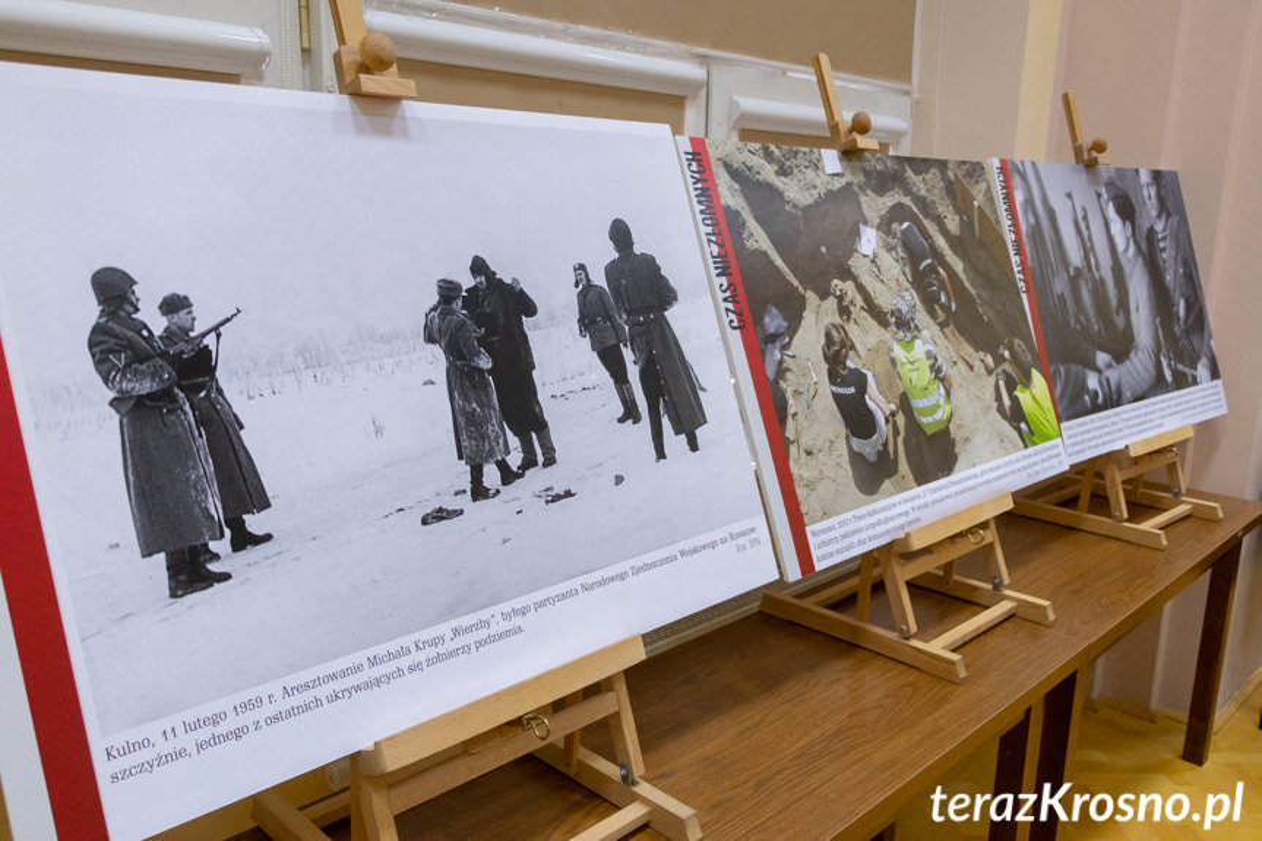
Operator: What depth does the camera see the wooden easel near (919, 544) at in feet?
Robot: 4.2
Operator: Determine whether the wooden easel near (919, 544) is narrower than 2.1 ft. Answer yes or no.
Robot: Yes
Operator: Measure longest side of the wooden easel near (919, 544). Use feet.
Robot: 2.4
